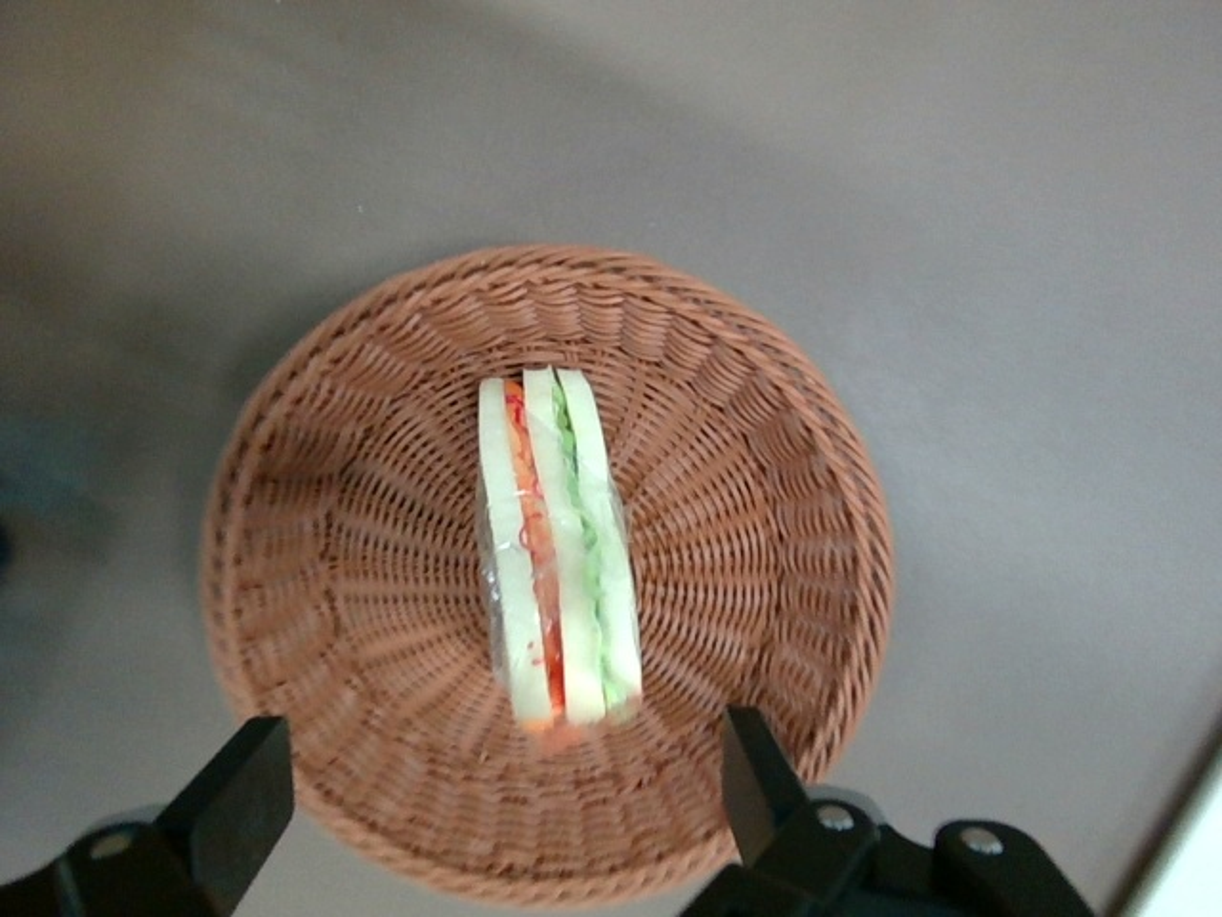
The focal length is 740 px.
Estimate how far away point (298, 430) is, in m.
0.312
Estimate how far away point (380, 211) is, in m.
0.337
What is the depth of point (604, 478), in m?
0.291
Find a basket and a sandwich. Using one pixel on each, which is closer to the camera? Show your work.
Basket: pixel (344, 574), depth ≈ 35.2 cm
Sandwich: pixel (554, 574), depth ≈ 26.2 cm
Compare the depths: 26.2 < 35.2
Answer: sandwich
